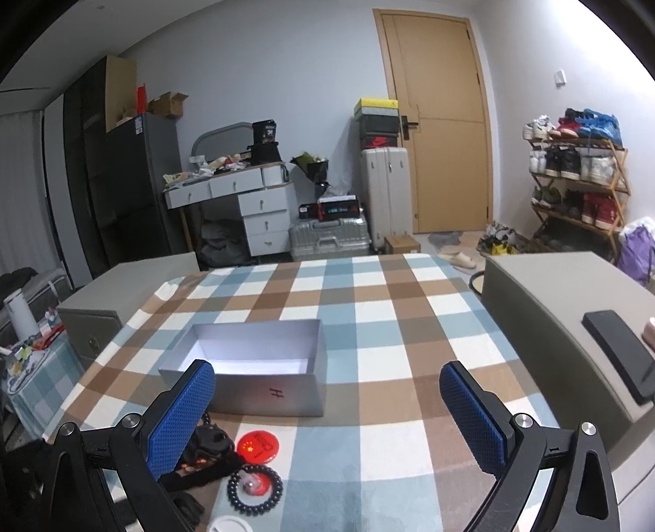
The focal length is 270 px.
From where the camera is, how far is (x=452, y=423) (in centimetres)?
21.1

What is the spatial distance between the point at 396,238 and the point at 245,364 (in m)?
1.451

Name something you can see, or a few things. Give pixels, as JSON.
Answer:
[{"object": "box", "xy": [256, 373]}, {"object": "black phone", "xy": [622, 355]}]

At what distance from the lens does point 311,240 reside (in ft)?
5.234

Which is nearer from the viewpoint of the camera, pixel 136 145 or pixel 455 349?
pixel 455 349

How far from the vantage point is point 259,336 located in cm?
32.5

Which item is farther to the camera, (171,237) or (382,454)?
(171,237)

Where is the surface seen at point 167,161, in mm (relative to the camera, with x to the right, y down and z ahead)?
(-1338, -905, 1858)

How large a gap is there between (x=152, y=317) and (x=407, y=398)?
52.9 centimetres

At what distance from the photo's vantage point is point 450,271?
529mm

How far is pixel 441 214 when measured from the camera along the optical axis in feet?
7.233

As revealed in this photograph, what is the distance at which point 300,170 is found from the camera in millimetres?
2069

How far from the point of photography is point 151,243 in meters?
1.869

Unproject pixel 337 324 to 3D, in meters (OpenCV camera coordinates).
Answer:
(0.016, 0.091, 0.408)

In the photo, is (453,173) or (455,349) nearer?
(455,349)

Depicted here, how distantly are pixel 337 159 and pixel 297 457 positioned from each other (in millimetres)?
2138

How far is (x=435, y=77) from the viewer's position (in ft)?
5.706

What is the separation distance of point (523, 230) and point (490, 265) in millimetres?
1856
